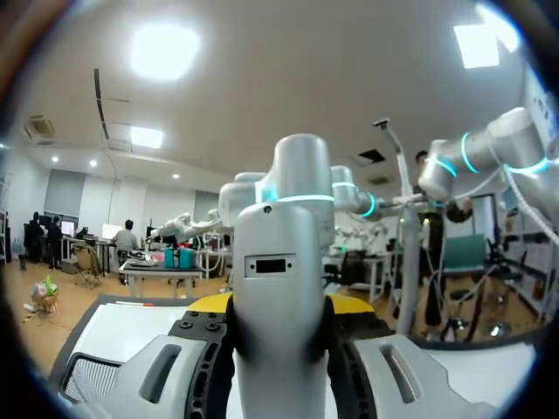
What's the distance to the spot at pixel [224, 115] from the camera position? Measure in meters. Return JSON.
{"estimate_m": 2.17}

is the spot at pixel [269, 163] behind the spot at pixel [381, 247] depth-wise
Return JSON.
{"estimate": false}

In this image, which is closer: the spot at pixel [238, 154] or the spot at pixel [299, 128]? Return JSON.
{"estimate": "spot at pixel [299, 128]"}

Looking at this photo, what's the depth of the spot at pixel [368, 163]? Measure in meters. Return JSON.
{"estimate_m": 3.40}

How far into the scene is the spot at pixel [240, 133], counting from the camera? Measure in meters. Return JSON.
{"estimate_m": 2.61}

Based on this photo, what's the distance between the spot at pixel [381, 247] and the spot at pixel [299, 128]? Measure in meters. Return JSON.
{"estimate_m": 3.63}

If you measured straight from the spot at pixel [269, 163] to the spot at pixel [238, 154] with a ruler, what would you get? Measure in meters. Return JSON.
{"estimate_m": 0.69}

